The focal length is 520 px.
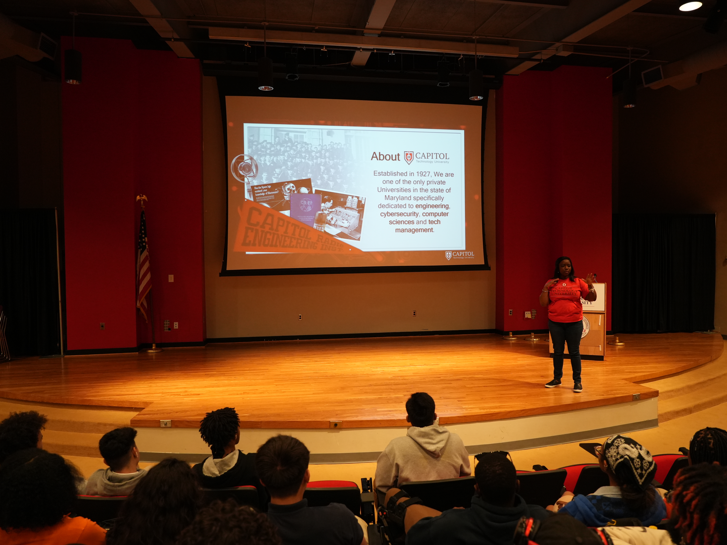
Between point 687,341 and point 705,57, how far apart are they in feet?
13.1

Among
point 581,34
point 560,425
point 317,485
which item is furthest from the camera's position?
point 581,34

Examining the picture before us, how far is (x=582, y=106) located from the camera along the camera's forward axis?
8.00m

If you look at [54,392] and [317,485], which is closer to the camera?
[317,485]

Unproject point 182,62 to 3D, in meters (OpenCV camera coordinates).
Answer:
(-2.53, -2.94, 7.29)

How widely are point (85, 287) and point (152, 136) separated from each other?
7.42 ft

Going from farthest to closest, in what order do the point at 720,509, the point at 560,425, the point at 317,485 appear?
1. the point at 560,425
2. the point at 317,485
3. the point at 720,509

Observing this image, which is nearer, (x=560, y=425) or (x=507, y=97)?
(x=560, y=425)

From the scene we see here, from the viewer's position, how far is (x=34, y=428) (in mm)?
2303

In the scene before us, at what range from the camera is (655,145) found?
8939 mm

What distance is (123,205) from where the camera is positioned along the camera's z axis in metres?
7.03

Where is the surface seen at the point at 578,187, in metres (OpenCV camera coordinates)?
(3.34, -1.32, 7.93)

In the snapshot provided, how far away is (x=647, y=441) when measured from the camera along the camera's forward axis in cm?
438

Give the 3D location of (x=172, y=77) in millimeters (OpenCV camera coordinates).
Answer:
(-2677, -2730, 7300)

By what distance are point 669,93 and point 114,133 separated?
8786mm

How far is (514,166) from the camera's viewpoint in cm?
809

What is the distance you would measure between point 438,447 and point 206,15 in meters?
6.40

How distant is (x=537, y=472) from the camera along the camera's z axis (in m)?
2.32

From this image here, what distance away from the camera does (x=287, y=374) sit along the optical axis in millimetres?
5791

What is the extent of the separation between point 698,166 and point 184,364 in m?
8.42

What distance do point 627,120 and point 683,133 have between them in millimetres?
1196

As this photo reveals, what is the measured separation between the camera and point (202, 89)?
298 inches

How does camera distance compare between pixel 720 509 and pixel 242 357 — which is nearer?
pixel 720 509
